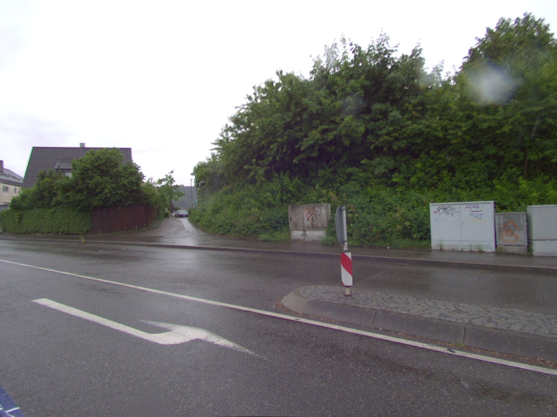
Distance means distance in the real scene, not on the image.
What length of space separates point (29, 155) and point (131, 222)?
22.5 metres

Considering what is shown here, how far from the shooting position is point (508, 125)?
42.3ft

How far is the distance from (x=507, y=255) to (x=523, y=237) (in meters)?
0.67

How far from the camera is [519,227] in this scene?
10.7 metres

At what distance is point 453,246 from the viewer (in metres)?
11.7

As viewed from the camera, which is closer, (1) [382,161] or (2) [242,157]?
(1) [382,161]

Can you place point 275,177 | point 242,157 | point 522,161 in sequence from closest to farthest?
point 522,161 < point 275,177 < point 242,157

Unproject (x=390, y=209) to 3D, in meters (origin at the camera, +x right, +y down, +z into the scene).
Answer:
(4.36, 0.03, 13.83)

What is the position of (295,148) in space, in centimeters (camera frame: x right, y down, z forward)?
(86, -304, 1808)

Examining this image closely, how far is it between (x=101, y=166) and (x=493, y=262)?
21048mm

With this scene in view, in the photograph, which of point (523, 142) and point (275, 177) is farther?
point (275, 177)

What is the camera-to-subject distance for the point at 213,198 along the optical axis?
25.8 metres

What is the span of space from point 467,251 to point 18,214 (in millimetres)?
29592

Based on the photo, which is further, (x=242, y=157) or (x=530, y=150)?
(x=242, y=157)

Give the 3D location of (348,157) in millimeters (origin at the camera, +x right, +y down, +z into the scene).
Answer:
(3297, -2324, 16613)

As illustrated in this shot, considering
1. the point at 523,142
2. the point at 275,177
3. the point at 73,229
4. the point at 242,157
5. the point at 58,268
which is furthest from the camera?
the point at 73,229

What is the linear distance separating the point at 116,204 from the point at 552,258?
21.7m

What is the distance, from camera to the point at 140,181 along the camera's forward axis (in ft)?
73.2

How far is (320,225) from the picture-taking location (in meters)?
14.6

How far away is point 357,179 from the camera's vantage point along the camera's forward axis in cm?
1640

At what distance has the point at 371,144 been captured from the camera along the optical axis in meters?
16.0

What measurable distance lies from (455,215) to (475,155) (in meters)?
4.13

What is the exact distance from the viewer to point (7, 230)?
26802mm
